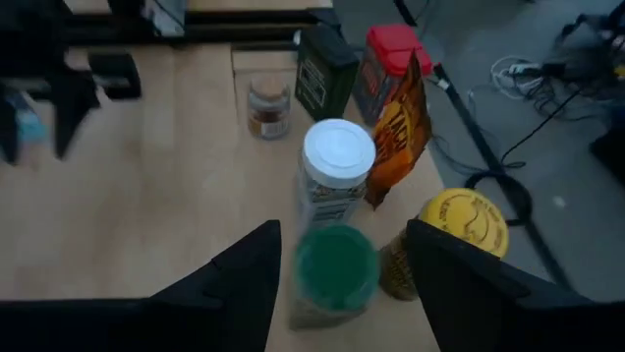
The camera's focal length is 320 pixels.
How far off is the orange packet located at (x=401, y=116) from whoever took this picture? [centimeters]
25.0 centimeters

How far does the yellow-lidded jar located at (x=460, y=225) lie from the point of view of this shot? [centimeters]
17.9 centimeters

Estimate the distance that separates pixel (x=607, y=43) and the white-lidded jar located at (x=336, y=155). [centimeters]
277.8 centimeters

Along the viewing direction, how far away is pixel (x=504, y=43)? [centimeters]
206.6 centimeters

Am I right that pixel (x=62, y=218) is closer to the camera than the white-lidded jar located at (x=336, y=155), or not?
nope

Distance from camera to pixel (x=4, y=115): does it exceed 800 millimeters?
nope

